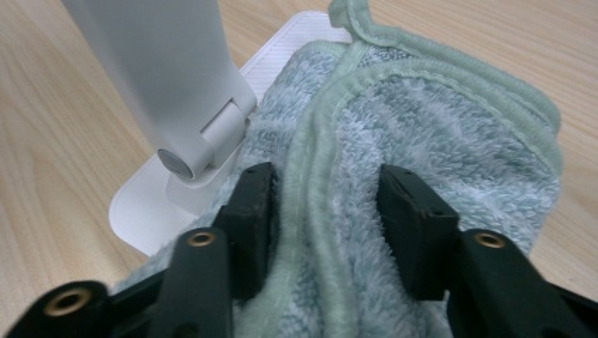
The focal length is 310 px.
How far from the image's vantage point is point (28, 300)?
0.353 ft

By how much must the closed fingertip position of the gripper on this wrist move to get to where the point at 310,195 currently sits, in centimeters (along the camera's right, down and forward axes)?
(-0.5, 0.1, -2.1)

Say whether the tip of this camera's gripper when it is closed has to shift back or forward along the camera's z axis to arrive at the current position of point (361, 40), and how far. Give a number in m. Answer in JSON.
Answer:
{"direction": "forward", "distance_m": 0.038}

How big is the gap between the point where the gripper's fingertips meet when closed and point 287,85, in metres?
0.049

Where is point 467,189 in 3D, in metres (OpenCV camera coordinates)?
(0.057, 0.007, 0.104)

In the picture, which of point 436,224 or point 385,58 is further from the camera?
point 385,58

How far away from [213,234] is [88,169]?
0.356ft

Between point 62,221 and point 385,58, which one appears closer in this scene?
point 62,221

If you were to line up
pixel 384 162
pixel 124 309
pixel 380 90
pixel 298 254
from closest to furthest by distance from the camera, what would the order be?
pixel 124 309 < pixel 298 254 < pixel 384 162 < pixel 380 90

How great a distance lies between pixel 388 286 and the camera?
0.256 ft

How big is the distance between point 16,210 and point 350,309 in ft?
0.461

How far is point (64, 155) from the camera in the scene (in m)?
0.143

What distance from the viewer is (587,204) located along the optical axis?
144 millimetres

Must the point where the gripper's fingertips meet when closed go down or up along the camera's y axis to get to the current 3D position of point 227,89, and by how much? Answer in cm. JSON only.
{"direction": "up", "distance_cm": 3.4}

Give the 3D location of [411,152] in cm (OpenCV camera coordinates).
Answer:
(4.3, -0.6, 11.6)

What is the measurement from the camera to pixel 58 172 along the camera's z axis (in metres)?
0.137

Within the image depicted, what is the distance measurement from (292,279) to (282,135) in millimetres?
52

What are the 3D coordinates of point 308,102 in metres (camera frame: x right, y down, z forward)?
(0.004, -0.027, 0.125)

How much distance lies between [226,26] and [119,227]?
151 mm

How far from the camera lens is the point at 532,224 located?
0.099 m

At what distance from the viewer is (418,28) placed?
22.1 centimetres

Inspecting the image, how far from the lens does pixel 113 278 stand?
113mm

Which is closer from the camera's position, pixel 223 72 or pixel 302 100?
pixel 223 72

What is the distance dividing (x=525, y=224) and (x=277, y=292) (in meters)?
0.083

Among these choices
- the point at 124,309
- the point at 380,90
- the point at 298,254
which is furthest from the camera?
the point at 380,90

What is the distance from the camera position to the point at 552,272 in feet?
0.410

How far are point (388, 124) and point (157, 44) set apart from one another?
86 millimetres
